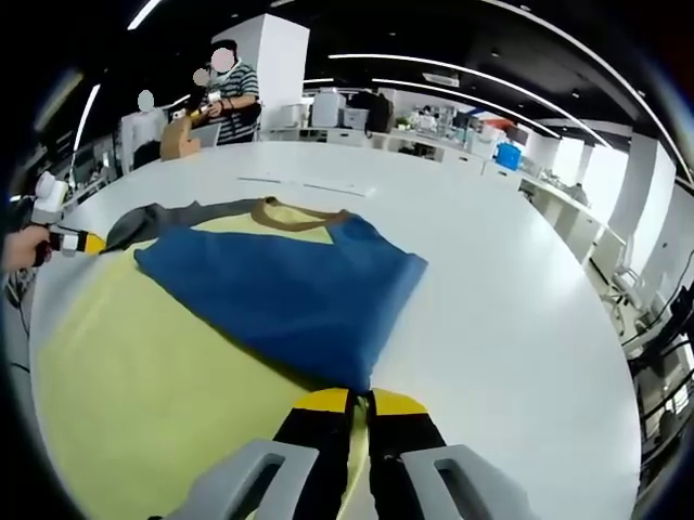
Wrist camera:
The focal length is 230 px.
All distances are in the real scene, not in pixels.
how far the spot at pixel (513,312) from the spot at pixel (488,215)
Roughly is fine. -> 26 cm
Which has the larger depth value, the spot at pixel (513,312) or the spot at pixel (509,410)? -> the spot at pixel (513,312)
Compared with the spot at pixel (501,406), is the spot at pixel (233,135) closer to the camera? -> no
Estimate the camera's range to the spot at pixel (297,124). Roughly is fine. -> 202 cm
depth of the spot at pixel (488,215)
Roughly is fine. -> 37 cm
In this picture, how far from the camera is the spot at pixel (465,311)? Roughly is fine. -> 17 cm
